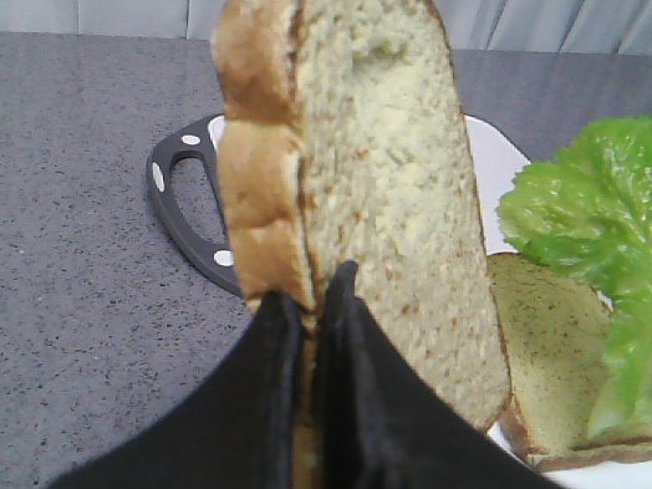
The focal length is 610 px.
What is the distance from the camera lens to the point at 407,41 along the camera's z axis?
6.03 inches

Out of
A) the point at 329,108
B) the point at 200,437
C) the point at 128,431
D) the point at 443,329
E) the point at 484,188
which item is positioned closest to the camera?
the point at 200,437

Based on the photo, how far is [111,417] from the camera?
0.317 meters

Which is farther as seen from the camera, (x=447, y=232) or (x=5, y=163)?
(x=5, y=163)

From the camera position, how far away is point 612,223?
1.043ft

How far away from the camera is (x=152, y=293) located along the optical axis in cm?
38.4

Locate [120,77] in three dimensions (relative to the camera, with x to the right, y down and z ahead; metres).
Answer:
(-0.201, -0.163, 0.587)

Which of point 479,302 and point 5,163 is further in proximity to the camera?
point 5,163

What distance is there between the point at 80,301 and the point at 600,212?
0.298m

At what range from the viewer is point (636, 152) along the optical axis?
1.053 feet

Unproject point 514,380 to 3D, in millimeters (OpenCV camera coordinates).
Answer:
(105, 75, 350)

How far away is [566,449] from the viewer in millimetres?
325

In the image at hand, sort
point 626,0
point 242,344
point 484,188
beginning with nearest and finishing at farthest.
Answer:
point 242,344 < point 484,188 < point 626,0

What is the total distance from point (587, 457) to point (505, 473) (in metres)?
0.300

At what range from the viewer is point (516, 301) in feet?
1.284

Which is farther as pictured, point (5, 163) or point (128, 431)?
point (5, 163)

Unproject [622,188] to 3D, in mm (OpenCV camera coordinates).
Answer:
(154, -29, 318)

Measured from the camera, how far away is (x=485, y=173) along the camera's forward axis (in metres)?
0.560

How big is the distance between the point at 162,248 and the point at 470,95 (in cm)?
44.5

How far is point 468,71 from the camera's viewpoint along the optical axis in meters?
0.764

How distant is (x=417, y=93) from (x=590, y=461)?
0.261 m

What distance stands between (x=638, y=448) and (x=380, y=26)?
294 millimetres

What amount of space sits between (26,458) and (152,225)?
178 millimetres
